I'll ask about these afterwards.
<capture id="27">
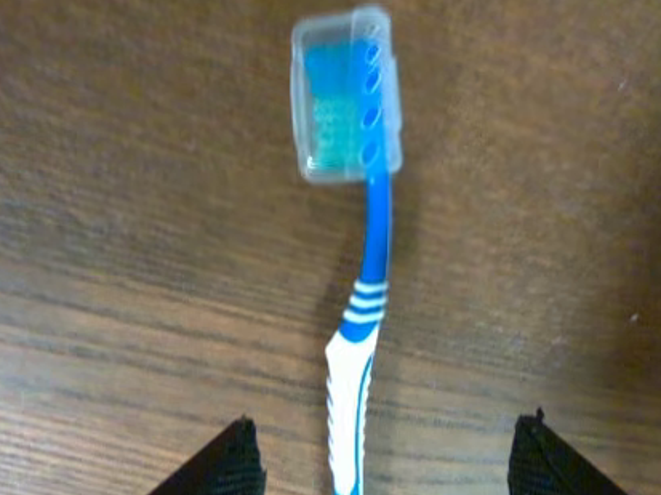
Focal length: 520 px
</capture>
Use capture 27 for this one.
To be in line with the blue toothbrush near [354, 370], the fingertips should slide 8 millimeters left.
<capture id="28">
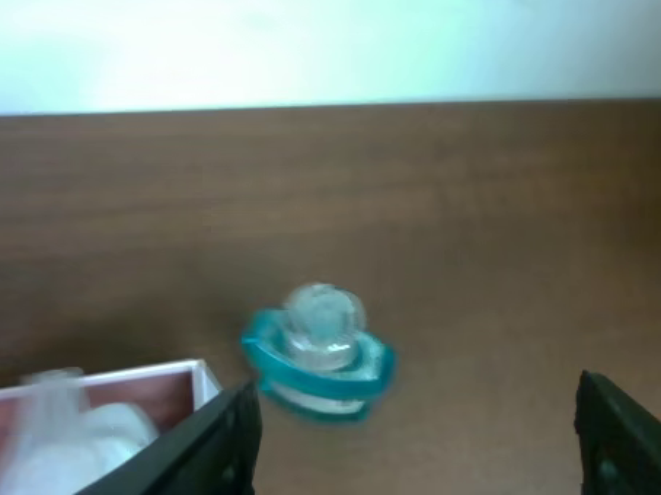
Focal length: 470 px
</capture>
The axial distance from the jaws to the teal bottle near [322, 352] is 84 millimeters.
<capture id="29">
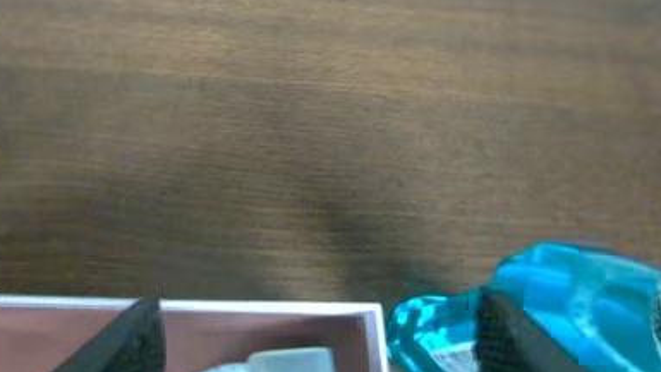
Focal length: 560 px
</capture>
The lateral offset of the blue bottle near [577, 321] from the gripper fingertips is 67 millimeters right.
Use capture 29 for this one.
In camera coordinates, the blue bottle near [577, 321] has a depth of 134 millimeters.
